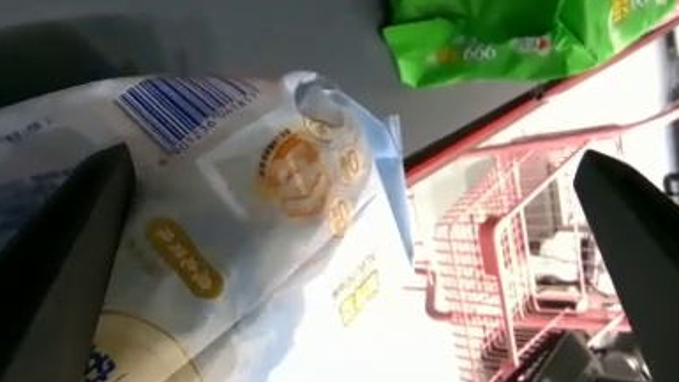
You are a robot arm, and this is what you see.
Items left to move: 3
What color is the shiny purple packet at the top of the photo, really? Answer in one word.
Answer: Green
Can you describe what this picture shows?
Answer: A gripper is close to a large white plastic package with a barcode, with a green packet on a grey surface nearby and a reddish wire basket at the right.
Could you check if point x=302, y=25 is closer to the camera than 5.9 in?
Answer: no
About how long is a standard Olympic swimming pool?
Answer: An Olympic swimming pool is 50 meters long.
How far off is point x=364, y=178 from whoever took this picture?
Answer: about 5.6 in
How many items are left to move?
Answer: 3 items
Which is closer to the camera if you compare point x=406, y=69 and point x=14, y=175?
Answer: point x=14, y=175
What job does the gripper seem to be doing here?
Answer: Handling packaged goods
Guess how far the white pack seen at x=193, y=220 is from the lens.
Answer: about 4.5 in
